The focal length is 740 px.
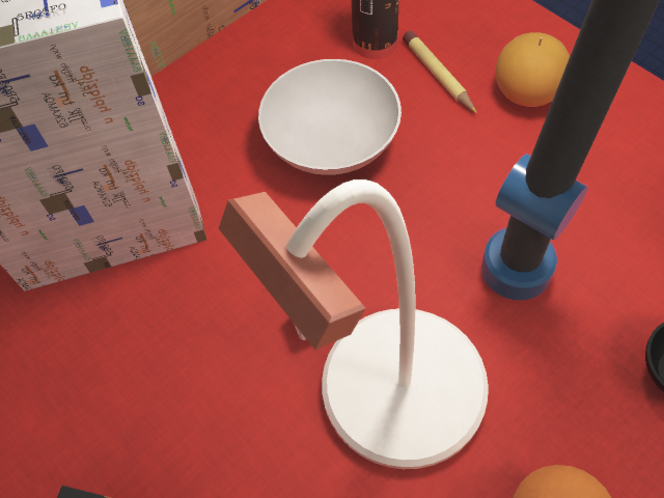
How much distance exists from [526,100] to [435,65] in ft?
0.401

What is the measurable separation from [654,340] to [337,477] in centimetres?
32.2

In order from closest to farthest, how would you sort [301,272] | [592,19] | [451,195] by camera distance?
1. [301,272]
2. [592,19]
3. [451,195]

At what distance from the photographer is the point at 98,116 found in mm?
608

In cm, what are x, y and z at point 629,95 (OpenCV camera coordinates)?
(35.0, -18.0, 87.5)

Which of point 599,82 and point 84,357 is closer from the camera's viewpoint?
point 599,82

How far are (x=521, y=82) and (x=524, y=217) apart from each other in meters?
0.245

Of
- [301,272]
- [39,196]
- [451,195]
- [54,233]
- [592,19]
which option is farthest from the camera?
[451,195]

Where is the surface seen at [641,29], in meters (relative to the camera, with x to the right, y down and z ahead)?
(0.208, -0.147, 0.500)

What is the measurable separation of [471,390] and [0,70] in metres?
0.475

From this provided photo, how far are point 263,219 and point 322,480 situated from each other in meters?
0.361

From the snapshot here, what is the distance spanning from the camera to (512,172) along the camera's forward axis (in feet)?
2.079

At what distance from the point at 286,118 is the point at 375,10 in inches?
6.31

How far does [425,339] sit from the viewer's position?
0.714 m

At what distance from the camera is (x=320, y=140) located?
0.860m

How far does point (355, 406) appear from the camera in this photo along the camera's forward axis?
0.685 metres

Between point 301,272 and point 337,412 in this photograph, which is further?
point 337,412

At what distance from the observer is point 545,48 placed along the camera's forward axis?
2.678ft

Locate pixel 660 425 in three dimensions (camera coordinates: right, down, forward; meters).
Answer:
(0.300, 0.162, 0.679)

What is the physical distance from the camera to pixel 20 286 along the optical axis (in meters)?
0.787

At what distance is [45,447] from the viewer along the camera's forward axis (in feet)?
2.291

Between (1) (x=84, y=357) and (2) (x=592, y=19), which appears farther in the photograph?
(1) (x=84, y=357)

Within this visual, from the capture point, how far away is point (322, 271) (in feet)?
1.232
